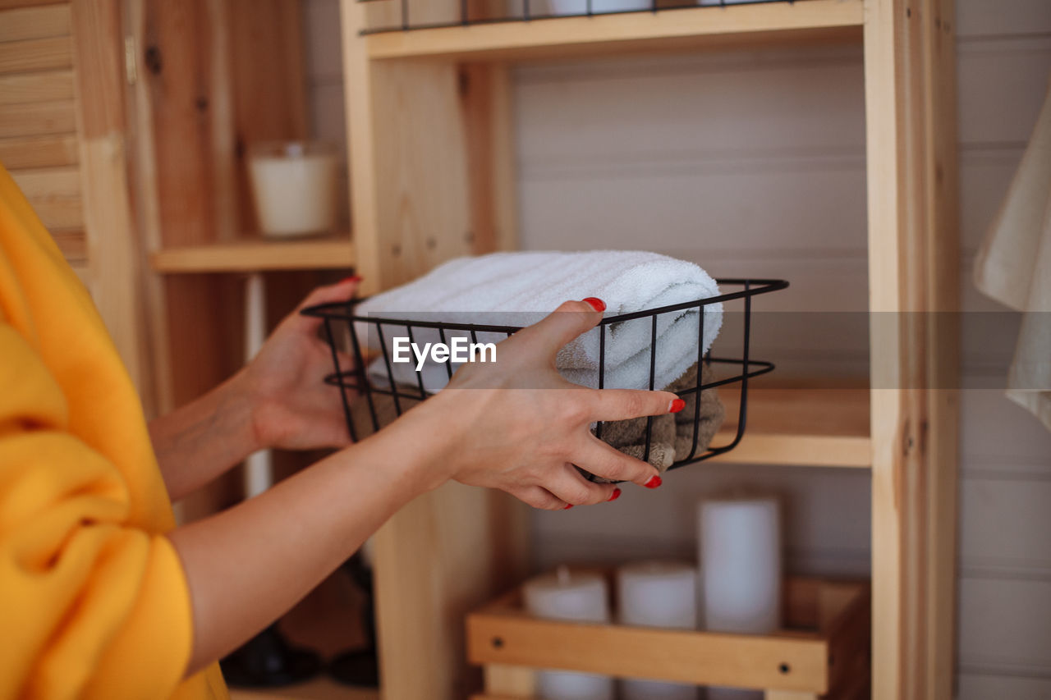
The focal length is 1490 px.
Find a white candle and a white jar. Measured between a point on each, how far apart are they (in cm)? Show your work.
White candle: pixel (252, 346), depth ≈ 148.3 cm
White jar: pixel (293, 187), depth ≈ 147.5 cm
Offset across the image ≈ 16.3 cm
Depth offset = 148.3 - 147.5 = 0.8 cm
Distance = √(offset across the image² + depth offset²) = √(16.3² + 0.8²) = 16.3 cm
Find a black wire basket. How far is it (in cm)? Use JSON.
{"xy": [445, 329], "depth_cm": 109.0}
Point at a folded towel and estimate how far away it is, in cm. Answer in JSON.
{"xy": [539, 298], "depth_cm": 106.8}
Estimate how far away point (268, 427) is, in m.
1.28
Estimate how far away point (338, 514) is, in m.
0.94
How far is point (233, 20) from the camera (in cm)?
155.6
